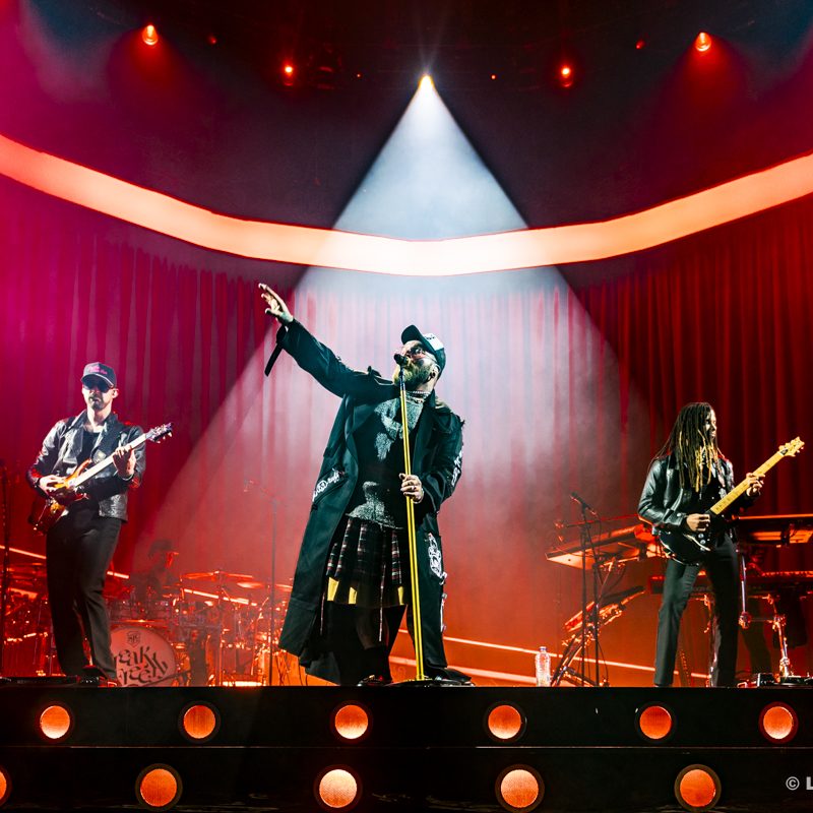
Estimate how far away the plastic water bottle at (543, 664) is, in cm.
629.7
